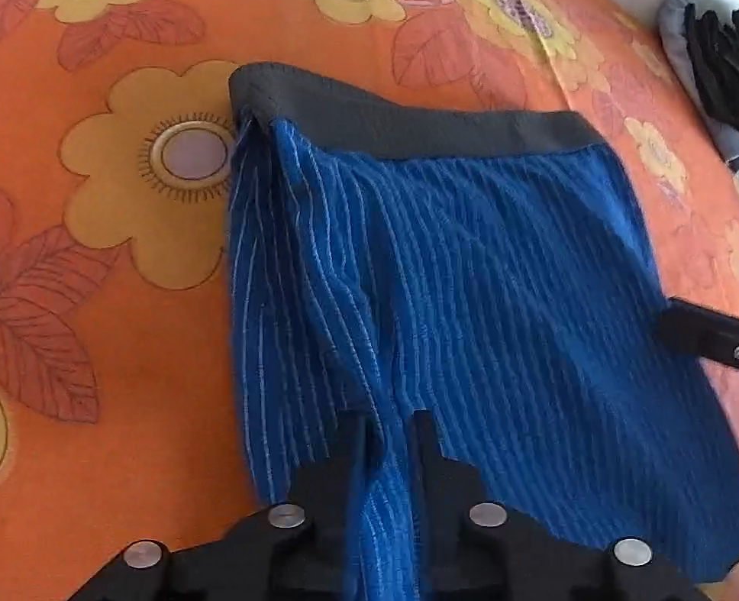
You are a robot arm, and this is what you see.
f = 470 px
Input: Tell me how far it is between the surface at (586, 74) and the surface at (575, 187). In millimetres, please. Return JSON.
Output: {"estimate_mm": 176}
Input: Where in the image do you see a dark grey waistband, and how far from the camera (in millimetres)? Return JSON.
Output: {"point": [395, 124], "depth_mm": 177}
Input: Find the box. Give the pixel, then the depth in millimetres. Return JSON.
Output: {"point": null, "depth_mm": null}
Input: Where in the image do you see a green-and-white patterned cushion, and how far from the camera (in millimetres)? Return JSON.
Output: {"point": null, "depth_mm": null}
Input: Is the surface at (314, 541) set back farther from the camera than the surface at (36, 140)? Return JSON.
Output: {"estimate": false}
